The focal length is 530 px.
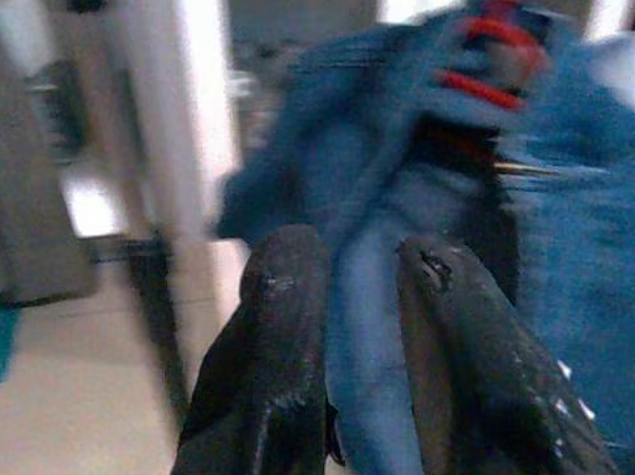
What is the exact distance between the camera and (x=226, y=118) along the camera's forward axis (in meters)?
0.83

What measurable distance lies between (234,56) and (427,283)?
0.80 meters

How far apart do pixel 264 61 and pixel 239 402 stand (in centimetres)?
81.7

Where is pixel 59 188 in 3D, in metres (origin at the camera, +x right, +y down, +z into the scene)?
(-0.499, -0.095, 1.032)

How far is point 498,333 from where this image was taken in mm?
67

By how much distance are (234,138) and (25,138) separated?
1.369ft

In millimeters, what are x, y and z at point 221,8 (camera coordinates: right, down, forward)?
(-138, -332, 757)

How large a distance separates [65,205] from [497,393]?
44.34 inches

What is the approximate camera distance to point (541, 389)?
61 millimetres

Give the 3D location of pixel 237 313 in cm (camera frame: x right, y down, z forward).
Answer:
(-1.1, 1.0, 7.2)

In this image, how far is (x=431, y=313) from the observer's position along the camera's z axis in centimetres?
7.3

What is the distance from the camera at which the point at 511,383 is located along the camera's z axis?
2.42 inches

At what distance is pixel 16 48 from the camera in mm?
905

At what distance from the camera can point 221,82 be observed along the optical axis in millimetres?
806

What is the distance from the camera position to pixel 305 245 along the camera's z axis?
0.08 m

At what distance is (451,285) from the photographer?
74mm
